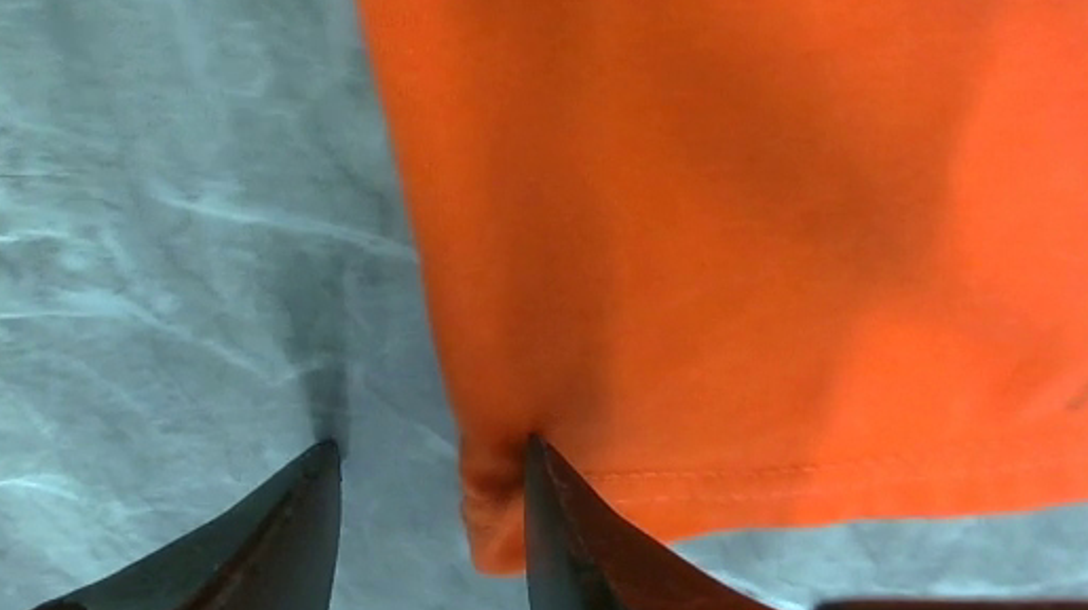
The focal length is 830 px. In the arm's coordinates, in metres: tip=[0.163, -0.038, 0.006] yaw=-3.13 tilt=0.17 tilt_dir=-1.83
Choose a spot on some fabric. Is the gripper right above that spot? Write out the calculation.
Fabric: at (753, 125)
Spot straight below the gripper: (428, 452)
Error right in the picture: about 0.045 m
Error up in the picture: about 0.063 m
Picture right, in the arm's axes = (cos(yaw), sin(yaw)) = (cos(-3.13), sin(-3.13)) = (-1.000, -0.012)
Picture up, in the arm's axes = (-sin(yaw), cos(yaw)) = (0.012, -1.000)
Move = error right * picture right + error up * picture up = 0.045 * (-1.000, -0.012) + 0.063 * (0.012, -1.000) = (-0.044, -0.064) m
Goal = tip + move = (0.163, -0.038) + (-0.044, -0.064) = (0.119, -0.102) m
Length of the move = sqrt((-0.044)^2 + (-0.064)^2) = 0.078 m
Lined up (within 0.02 m)? 0.078 >= 0.02, so no
